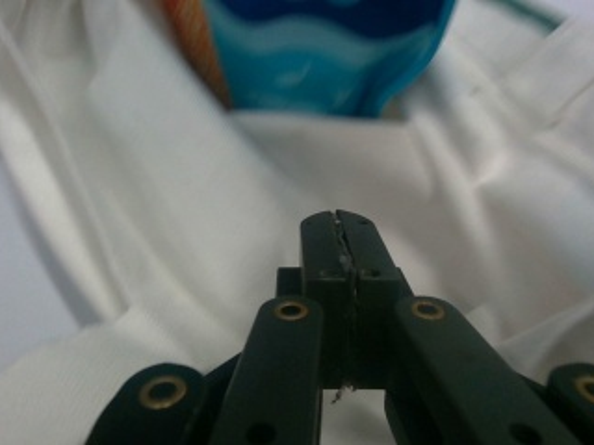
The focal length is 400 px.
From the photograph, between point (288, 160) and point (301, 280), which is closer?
point (301, 280)

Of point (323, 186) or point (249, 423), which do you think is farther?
point (323, 186)

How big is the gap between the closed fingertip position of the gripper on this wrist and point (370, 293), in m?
0.04

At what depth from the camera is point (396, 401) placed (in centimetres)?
7.3

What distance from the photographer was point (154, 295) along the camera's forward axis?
0.515 feet

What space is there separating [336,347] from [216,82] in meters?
0.13

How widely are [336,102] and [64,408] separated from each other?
0.14m

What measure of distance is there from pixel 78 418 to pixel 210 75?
0.14 metres

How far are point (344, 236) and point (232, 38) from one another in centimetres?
9.1

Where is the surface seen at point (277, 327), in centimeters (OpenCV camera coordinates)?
(-0.3, 1.8, 6.8)

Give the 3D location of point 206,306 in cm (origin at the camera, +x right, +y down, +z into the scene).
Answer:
(-3.4, 3.2, 15.1)

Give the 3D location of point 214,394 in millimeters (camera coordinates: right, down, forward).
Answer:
(-12, 26, 60)

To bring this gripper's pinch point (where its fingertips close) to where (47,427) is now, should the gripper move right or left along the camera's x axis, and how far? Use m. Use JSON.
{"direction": "left", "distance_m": 0.087}

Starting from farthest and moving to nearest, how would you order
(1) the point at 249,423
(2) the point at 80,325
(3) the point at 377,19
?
(2) the point at 80,325 > (3) the point at 377,19 > (1) the point at 249,423

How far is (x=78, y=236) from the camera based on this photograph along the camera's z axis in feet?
0.56

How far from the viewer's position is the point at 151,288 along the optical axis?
15.9 centimetres

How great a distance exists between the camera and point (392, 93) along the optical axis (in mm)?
155

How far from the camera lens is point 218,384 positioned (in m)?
0.06

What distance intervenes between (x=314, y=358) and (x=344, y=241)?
39 mm

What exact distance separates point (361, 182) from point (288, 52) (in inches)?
2.33

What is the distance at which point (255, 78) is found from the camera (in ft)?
0.51

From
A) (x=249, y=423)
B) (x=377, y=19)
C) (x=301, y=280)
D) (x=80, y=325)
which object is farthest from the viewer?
(x=80, y=325)

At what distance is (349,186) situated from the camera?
0.17m

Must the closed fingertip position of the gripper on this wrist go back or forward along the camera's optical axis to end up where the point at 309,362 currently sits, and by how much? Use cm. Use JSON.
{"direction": "back", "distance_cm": 5.3}

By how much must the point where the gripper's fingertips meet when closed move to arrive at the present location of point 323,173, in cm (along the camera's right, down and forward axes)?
(0.2, -2.7, 5.8)

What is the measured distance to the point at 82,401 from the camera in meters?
0.13

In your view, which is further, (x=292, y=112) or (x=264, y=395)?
(x=292, y=112)
